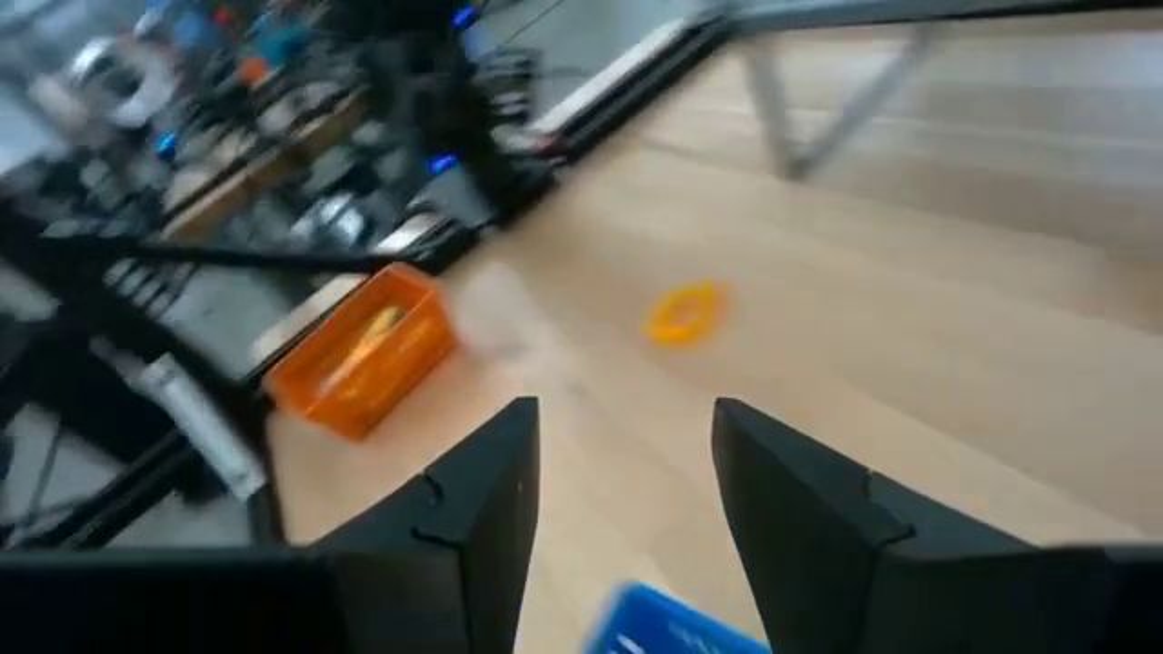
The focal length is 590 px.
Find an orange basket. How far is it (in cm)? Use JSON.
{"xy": [382, 342], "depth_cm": 47.8}
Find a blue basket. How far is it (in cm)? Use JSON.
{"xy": [651, 625], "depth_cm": 23.4}
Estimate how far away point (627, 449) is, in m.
0.358
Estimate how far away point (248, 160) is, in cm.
163.5
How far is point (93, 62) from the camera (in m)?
2.162
